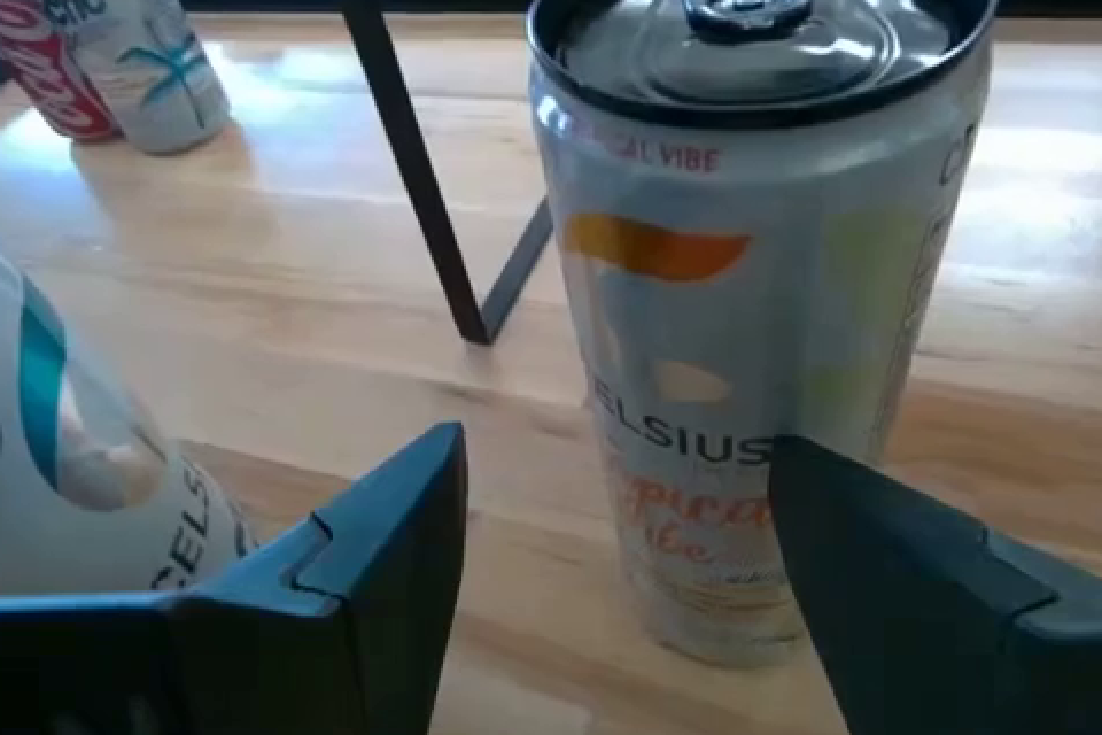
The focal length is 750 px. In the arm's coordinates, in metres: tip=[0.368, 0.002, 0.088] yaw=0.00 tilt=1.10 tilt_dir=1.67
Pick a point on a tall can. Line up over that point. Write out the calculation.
Tall can: pixel (758, 290)
Where the gripper would land: (688, 678)
Gap right in the image ≈ 0.018 m
Gap up in the image ≈ 0.006 m
Image right, in the arm's axes = (cos(yaw), sin(yaw)) = (cos(0.00), sin(0.00)) = (1.000, 0.000)
Image up, in the arm's axes = (-sin(yaw), cos(yaw)) = (0.000, 1.000)
Move = gap right × image right + gap up × image up = 0.018 × (1.000, 0.000) + 0.006 × (0.000, 1.000) = (0.018, 0.006) m
New position = tip + move = (0.368, 0.002) + (0.018, 0.006) = (0.386, 0.008) m
Length of the move = √(0.018² + 0.006²) = 0.019 m
Lined up already (within 0.02 m)? 0.019 < 0.02, so yes
